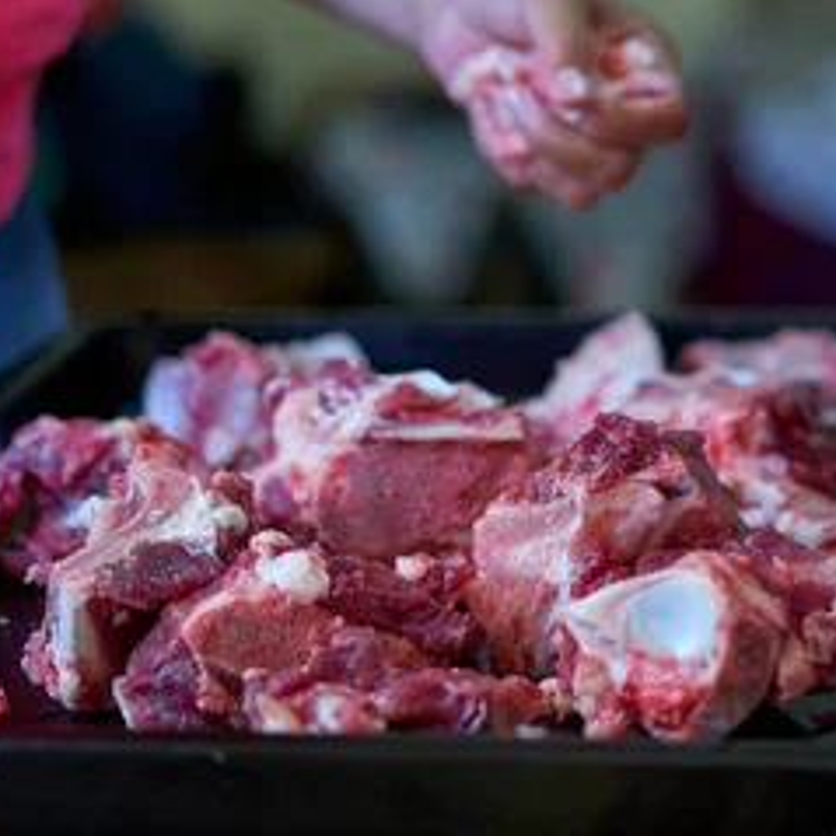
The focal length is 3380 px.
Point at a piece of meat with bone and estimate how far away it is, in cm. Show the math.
Location: (281, 631)
Endpoints: (117, 687), (438, 585)
Span in the image = √((438 - 117)² + (687 - 585)²) = 337 px
Physical span ≈ 11.8 cm
Depth = focal length × physical span / span in the image = 3380 × 11.8 / 337 = 118.4 cm
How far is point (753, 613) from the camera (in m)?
1.153
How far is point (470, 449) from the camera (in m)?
1.306
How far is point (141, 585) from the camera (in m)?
1.208
